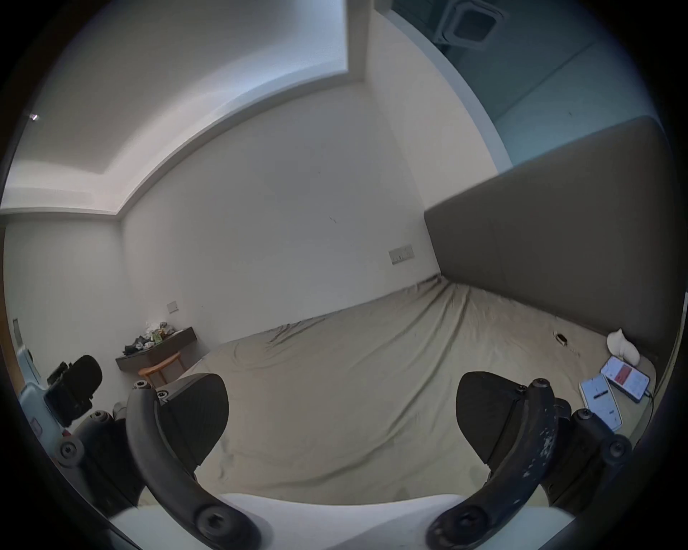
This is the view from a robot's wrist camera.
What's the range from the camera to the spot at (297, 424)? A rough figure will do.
47 cm
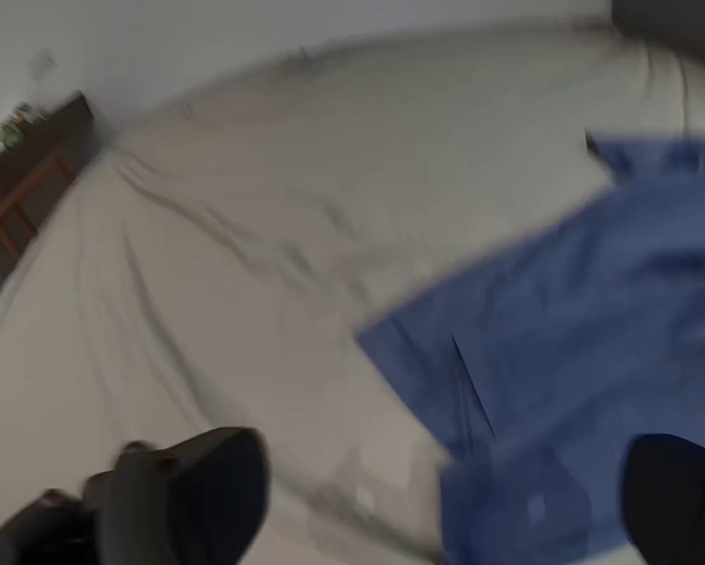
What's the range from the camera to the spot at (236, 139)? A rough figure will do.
54 cm
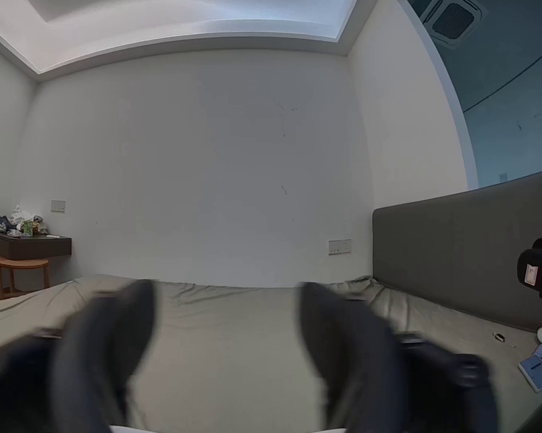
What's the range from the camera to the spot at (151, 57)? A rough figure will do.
142 cm
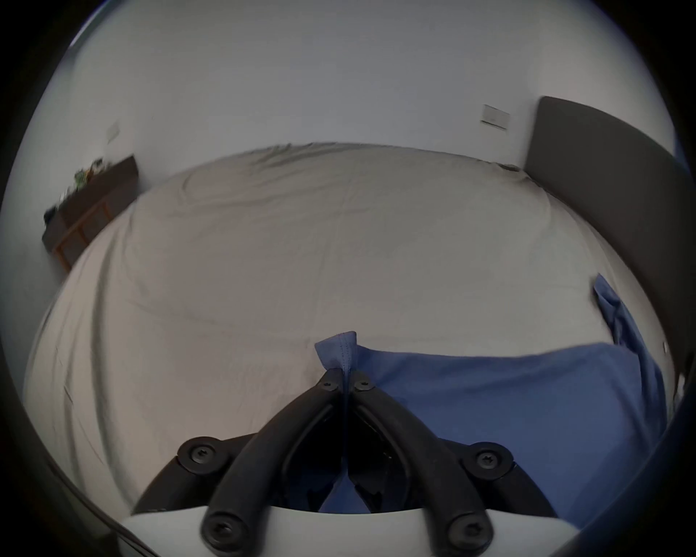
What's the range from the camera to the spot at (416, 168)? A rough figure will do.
52 cm
